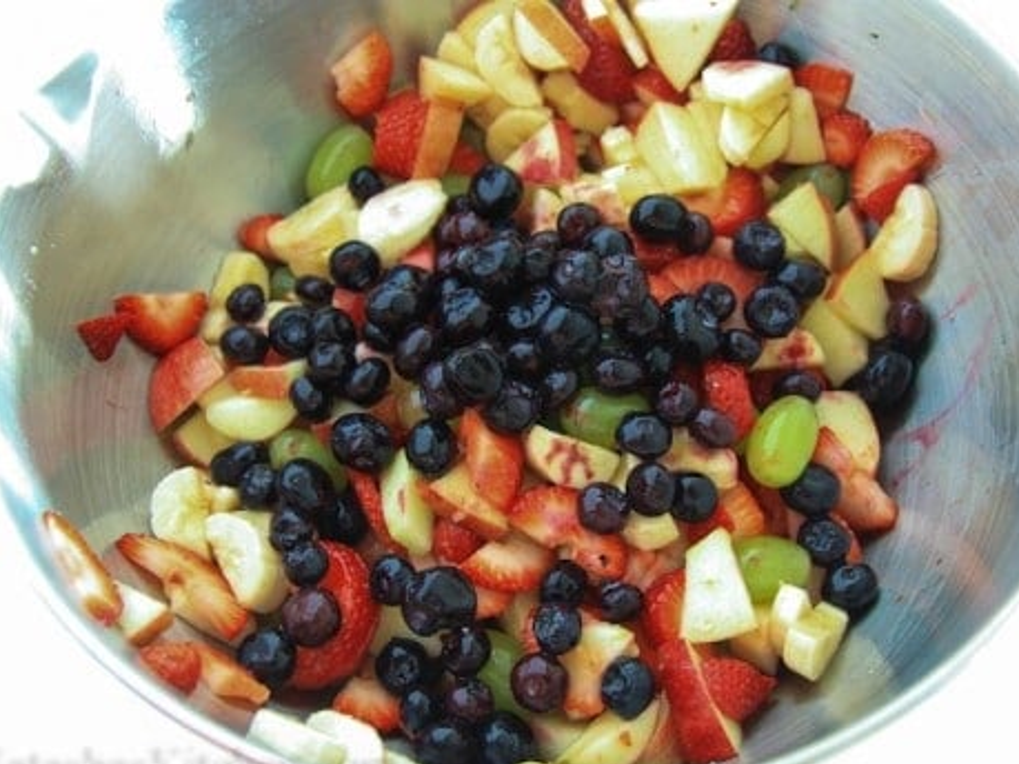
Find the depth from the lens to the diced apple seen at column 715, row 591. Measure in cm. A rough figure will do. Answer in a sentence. Seen from the camera, the diced apple seen at column 715, row 591 lies at a depth of 45 centimetres.
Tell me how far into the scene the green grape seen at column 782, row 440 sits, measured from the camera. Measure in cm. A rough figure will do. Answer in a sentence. The distance between the lens and the green grape seen at column 782, row 440 is 47 centimetres.
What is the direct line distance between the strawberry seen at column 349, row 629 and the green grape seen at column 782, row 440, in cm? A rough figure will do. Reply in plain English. Straight-line distance, the strawberry seen at column 349, row 629 to the green grape seen at column 782, row 440: 11 centimetres.
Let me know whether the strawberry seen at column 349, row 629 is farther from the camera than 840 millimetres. Nope.
